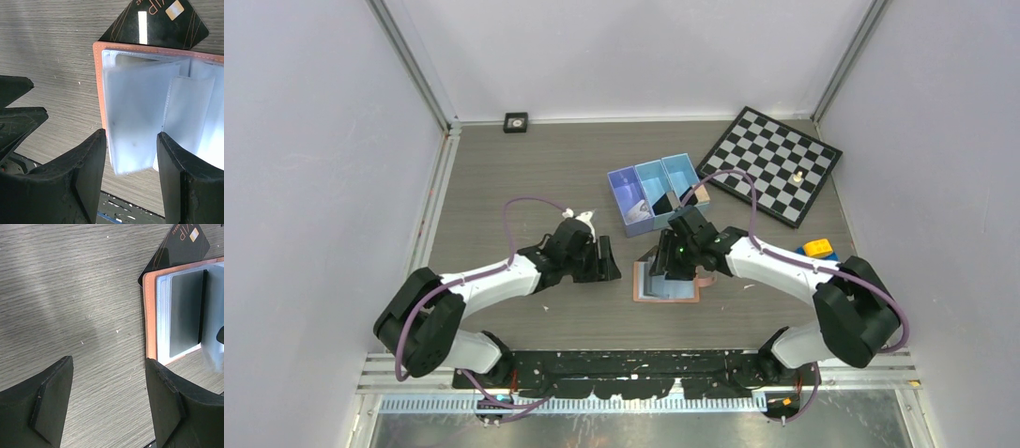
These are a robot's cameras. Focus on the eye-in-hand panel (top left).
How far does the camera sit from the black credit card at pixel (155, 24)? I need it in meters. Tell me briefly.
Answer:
The distance from the camera to the black credit card at pixel (155, 24) is 0.145 m.
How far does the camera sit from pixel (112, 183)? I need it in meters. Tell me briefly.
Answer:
The distance from the camera to pixel (112, 183) is 0.284 m.
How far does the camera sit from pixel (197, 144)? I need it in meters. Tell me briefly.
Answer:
The distance from the camera to pixel (197, 144) is 0.154 m.
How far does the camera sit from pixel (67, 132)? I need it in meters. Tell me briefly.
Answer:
The distance from the camera to pixel (67, 132) is 0.278 m.
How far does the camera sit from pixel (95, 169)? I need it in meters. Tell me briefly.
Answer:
The distance from the camera to pixel (95, 169) is 0.107 m.
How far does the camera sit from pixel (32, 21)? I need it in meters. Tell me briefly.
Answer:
The distance from the camera to pixel (32, 21) is 0.213 m.
